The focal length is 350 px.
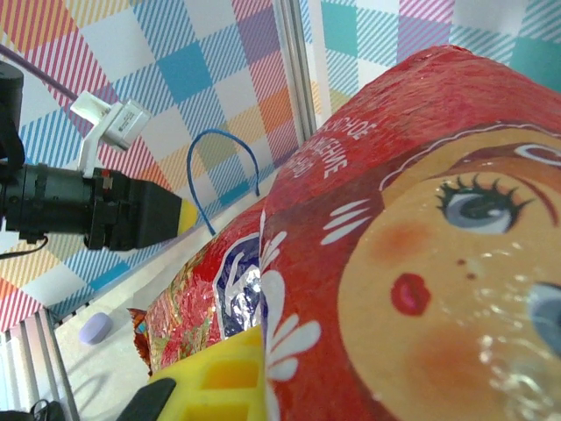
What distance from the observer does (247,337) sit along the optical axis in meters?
0.074

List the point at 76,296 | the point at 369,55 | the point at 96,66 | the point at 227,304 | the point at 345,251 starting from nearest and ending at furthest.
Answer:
the point at 345,251
the point at 227,304
the point at 96,66
the point at 369,55
the point at 76,296

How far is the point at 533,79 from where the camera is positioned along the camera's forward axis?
1.403ft

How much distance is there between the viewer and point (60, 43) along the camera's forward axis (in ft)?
1.660

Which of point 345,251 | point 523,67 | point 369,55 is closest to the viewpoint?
point 345,251

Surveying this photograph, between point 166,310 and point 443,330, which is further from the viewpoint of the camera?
point 166,310

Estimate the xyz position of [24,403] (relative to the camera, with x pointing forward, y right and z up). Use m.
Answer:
(0.584, -0.430, -0.328)

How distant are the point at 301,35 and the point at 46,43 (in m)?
0.468

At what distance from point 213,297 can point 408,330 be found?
90 millimetres

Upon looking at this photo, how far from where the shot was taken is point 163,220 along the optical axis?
29.9 cm

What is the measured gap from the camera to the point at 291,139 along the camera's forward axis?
90.9 cm

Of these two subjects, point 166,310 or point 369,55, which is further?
point 369,55

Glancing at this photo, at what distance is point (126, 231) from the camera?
0.292m

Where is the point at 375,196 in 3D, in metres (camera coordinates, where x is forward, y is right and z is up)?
(0.069, 0.020, 0.003)

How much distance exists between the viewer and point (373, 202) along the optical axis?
0.223 feet

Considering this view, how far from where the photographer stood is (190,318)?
13.8 cm

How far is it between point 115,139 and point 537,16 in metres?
0.476

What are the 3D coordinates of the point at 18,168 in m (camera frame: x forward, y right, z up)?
(0.257, -0.194, 0.032)

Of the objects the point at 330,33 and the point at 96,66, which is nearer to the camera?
the point at 96,66

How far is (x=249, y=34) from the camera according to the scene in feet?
2.240

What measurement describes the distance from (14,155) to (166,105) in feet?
1.439

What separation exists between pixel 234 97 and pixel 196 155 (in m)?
0.149

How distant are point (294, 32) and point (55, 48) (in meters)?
0.441
